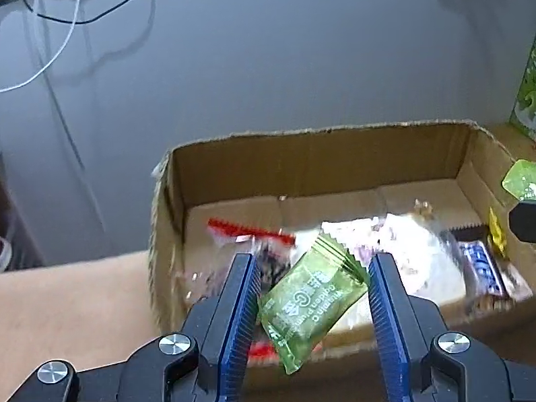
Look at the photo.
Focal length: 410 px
Q: Let's figure out how wide the green foil sachet near (310, 302) is.
A: Edge to edge, the green foil sachet near (310, 302) spans 2.1 cm.
